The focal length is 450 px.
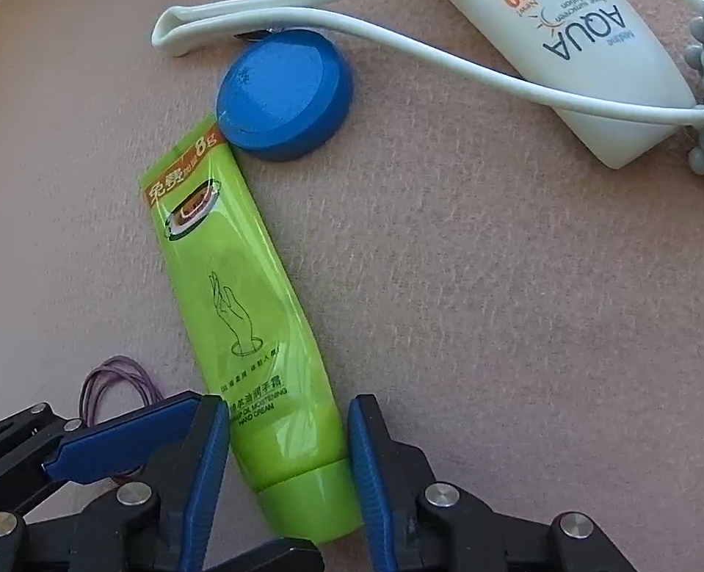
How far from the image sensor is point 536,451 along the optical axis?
0.355ft

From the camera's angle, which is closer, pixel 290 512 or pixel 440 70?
pixel 290 512

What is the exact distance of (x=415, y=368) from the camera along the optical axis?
0.124 metres

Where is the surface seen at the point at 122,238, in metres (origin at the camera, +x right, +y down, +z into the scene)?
(-0.099, -0.021, 0.178)

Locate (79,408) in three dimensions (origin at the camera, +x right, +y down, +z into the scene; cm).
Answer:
(-12.1, 5.6, 17.2)

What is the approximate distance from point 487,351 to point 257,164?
0.100 metres

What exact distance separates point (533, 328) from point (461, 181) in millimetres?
46

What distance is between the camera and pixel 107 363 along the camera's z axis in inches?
6.61

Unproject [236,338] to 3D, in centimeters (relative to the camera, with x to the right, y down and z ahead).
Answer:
(-3.4, 1.5, 12.9)

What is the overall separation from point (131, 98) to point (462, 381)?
0.651ft

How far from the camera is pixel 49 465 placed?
0.368ft

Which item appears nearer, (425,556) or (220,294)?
(425,556)

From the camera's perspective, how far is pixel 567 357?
10.9 centimetres

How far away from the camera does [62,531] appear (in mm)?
62

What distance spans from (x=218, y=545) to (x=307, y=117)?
15.0 cm

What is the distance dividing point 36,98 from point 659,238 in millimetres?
358

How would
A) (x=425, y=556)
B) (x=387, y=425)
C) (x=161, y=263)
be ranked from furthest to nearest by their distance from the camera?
(x=161, y=263) > (x=387, y=425) > (x=425, y=556)

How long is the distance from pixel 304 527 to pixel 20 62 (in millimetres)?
408

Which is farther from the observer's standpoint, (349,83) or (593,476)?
(349,83)

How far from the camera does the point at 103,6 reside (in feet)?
0.759

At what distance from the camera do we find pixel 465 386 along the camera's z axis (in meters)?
0.118

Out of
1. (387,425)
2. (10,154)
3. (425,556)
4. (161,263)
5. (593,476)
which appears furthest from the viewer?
(10,154)

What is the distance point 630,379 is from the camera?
102mm
